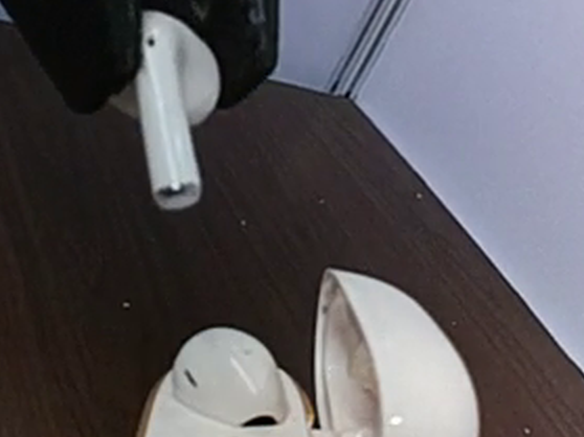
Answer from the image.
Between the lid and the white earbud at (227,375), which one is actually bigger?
the lid

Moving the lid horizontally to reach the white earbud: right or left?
left

